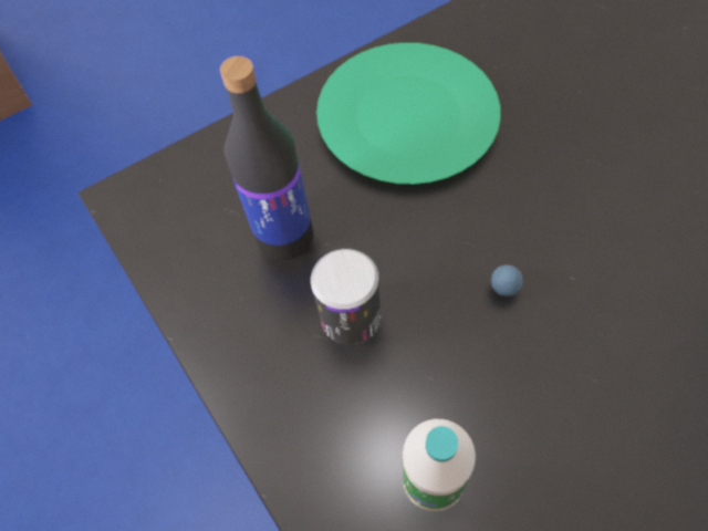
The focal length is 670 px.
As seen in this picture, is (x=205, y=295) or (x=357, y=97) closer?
(x=205, y=295)

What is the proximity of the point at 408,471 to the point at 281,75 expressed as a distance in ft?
4.977

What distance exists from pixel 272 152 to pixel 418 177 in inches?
10.58

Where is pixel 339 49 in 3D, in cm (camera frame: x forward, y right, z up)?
(197.4, -4.3, 63.2)

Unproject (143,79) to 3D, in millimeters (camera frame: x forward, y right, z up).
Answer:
(1956, -597, 530)

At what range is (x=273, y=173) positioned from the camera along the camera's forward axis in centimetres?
72.3

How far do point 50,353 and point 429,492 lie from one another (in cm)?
119.6

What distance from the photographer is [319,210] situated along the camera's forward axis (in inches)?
36.06

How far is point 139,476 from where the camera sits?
1.417 m

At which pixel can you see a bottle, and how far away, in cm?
(437, 464), 60.8 cm

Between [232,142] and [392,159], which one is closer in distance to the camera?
[232,142]

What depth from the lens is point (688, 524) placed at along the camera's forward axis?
2.282ft

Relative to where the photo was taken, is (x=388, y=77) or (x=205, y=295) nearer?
(x=205, y=295)

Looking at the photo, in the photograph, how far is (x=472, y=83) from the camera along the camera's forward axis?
994 millimetres

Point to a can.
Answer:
(347, 295)

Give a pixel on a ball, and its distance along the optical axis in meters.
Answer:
(507, 280), 0.808 meters

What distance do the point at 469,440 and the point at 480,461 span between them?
11.7cm

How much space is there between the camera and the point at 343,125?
972 mm

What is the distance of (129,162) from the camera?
5.954ft

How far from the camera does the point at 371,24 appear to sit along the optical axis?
6.613 ft
